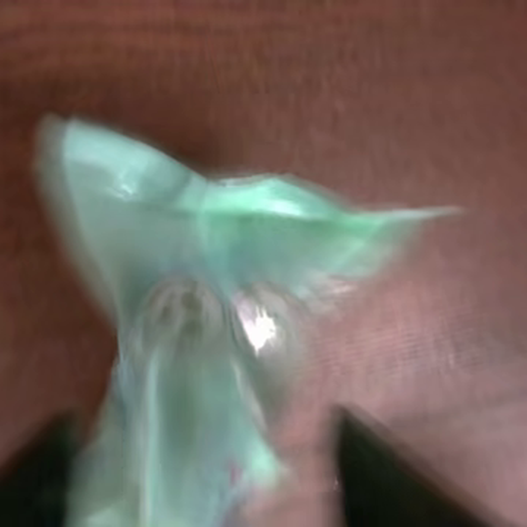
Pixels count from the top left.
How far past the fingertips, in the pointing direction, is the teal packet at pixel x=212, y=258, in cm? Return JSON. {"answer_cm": 7.0}
